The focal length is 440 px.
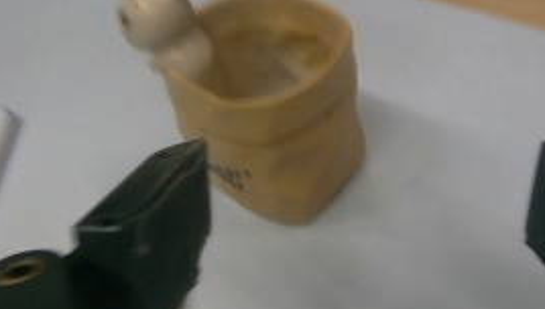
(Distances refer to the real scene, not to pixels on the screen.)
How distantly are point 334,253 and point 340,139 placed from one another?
0.05 meters

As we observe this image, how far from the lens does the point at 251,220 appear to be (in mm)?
209

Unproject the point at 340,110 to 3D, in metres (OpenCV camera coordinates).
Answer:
(0.027, -0.017, 0.169)

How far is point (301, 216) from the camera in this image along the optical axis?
193mm

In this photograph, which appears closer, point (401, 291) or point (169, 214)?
point (169, 214)

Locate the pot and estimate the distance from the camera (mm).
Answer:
(271, 122), 153 mm

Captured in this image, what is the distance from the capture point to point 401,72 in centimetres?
25.5

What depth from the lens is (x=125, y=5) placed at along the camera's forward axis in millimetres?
160

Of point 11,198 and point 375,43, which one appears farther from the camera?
point 375,43

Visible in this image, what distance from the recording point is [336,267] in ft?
0.60

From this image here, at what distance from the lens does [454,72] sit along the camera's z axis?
245 mm

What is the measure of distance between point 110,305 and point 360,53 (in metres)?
0.24

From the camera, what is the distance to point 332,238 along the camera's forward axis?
0.19 meters

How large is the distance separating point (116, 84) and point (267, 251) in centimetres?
17.2

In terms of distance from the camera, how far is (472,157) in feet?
0.67

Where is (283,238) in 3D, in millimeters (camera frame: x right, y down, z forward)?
(6, 37, 198)

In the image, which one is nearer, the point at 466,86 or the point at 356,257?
the point at 356,257

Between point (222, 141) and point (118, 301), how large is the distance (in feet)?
0.33
